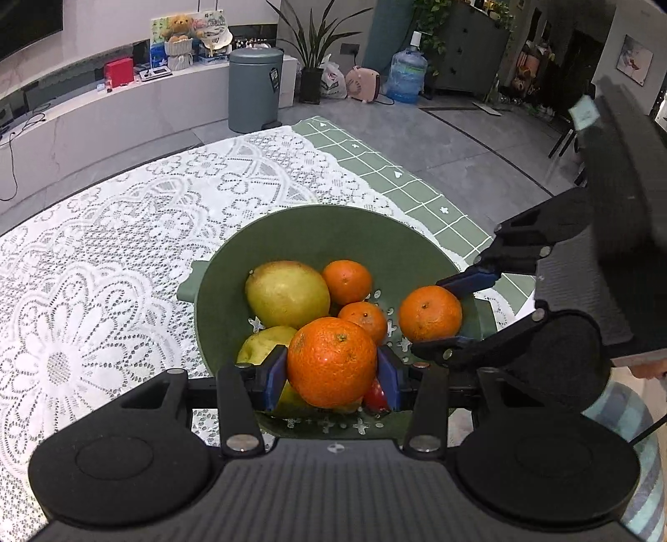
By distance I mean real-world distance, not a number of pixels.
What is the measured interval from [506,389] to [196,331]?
0.528ft

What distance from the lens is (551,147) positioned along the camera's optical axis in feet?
7.740

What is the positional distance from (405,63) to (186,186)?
2.115 m

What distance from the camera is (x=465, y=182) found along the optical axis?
137.2 centimetres

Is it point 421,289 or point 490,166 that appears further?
point 490,166

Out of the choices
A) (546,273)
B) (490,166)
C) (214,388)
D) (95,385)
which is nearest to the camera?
(214,388)

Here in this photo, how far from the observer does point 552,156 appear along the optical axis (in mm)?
2175

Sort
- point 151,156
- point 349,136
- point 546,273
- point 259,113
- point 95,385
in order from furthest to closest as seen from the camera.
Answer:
point 259,113 → point 151,156 → point 349,136 → point 95,385 → point 546,273

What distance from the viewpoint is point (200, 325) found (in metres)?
0.175

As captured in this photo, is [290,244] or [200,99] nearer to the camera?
[290,244]

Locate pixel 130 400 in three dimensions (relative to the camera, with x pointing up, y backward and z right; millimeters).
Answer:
(-35, -70, -58)

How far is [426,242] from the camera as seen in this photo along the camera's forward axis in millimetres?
254

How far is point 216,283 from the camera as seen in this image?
0.207 metres

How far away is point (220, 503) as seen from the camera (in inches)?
1.62

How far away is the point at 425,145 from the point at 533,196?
0.694 meters

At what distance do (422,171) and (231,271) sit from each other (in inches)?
52.53

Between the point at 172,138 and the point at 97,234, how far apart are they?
1.237m

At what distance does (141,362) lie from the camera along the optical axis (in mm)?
225

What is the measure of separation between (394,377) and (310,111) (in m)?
1.823

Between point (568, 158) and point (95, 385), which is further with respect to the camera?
point (568, 158)

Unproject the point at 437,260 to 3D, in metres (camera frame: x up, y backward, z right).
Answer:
(0.015, -0.250, 0.085)

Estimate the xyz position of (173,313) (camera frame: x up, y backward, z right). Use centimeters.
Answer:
(-3.2, -26.1, -15.0)

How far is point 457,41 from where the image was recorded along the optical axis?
189.4cm
